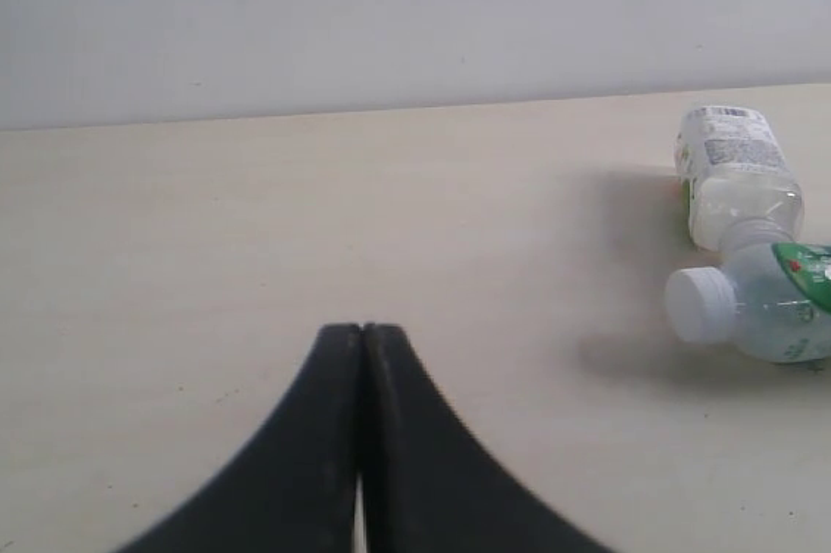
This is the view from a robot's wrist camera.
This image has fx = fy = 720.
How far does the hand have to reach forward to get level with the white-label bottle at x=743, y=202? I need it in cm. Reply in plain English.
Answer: The white-label bottle at x=743, y=202: 33.0 centimeters.
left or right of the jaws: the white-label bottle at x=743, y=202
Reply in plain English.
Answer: That's right.
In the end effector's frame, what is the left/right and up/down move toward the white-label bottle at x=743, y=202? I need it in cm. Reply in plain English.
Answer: The gripper should go 24.1 centimeters right and 10.1 centimeters down.
